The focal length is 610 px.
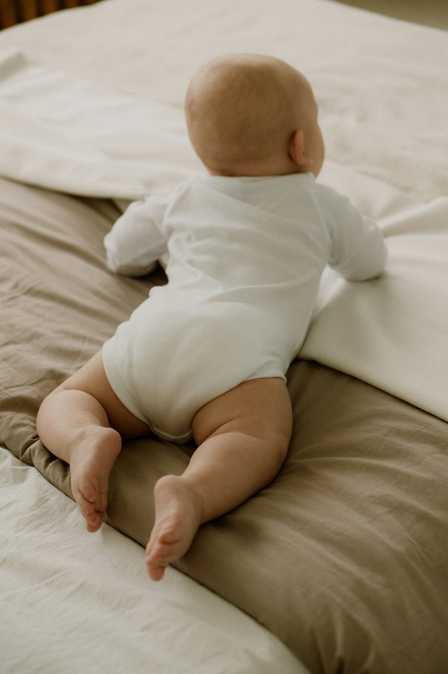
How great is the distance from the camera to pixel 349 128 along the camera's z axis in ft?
4.79

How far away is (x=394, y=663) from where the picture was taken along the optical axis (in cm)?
61

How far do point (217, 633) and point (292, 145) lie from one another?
724 mm

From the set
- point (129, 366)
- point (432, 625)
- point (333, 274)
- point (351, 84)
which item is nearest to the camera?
point (432, 625)

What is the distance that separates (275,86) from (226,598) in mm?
729

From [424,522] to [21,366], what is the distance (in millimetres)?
642

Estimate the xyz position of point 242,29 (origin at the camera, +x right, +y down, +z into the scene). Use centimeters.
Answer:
(6, -98, 195)

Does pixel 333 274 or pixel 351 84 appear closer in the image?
pixel 333 274

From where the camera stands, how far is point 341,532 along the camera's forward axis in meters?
0.70

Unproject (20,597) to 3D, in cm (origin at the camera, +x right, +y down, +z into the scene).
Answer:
(-22, 28, 66)

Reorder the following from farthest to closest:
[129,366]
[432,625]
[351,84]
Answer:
1. [351,84]
2. [129,366]
3. [432,625]

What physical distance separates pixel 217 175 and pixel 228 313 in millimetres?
288

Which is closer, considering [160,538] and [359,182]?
[160,538]

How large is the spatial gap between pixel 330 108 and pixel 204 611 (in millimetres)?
1308

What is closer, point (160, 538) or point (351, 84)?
point (160, 538)

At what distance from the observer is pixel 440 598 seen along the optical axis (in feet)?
2.18

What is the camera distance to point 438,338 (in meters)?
0.95

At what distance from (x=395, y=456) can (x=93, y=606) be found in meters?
0.42

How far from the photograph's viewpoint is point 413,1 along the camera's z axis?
3570 mm

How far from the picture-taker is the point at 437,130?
1428 mm

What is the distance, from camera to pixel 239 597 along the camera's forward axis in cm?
65

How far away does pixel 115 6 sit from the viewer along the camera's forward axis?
2.17m

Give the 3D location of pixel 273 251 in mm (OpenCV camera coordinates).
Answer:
(78, -133, 954)
